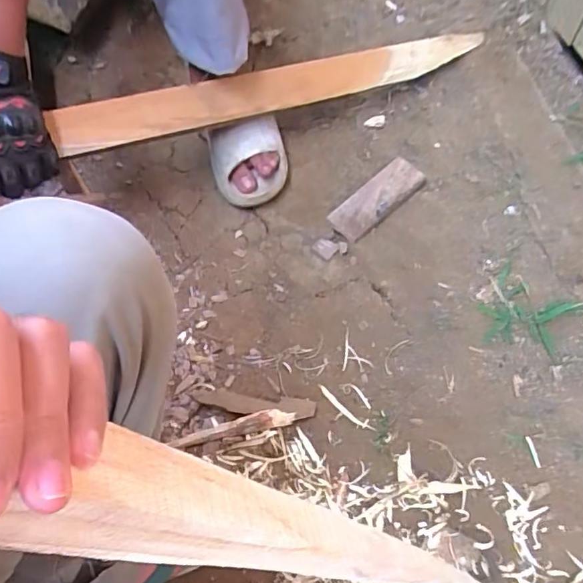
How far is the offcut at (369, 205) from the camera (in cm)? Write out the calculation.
Endpoints: (336, 233), (416, 167)
Real size ≈ 16.4 cm
Size in pixels = √((416 − 336)² + (233 − 167)²) = 104 px
Focal length ≈ 540 px
Distance = focal length × real size / size in pixels = 540 × 16.4 / 104 = 85.2 cm
